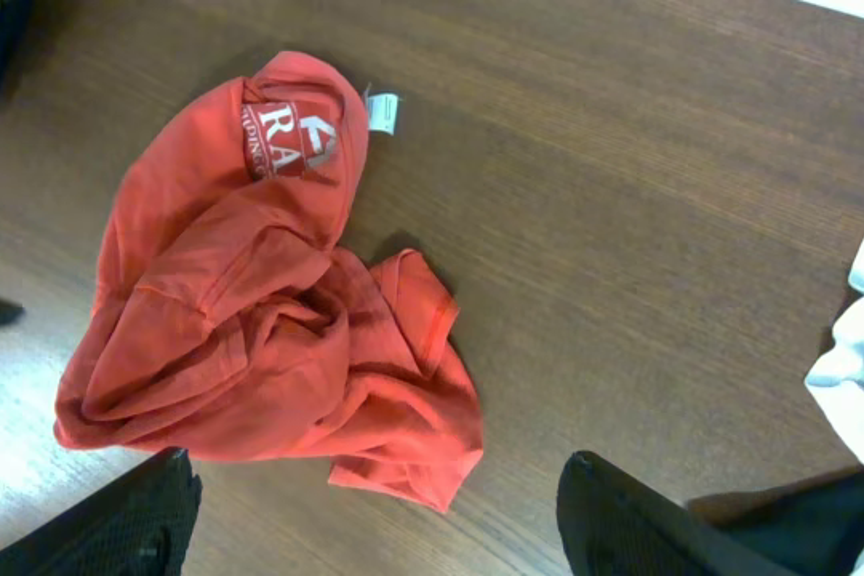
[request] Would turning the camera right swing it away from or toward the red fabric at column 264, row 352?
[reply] Away from.
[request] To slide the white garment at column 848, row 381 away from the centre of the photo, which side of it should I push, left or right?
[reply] Left.
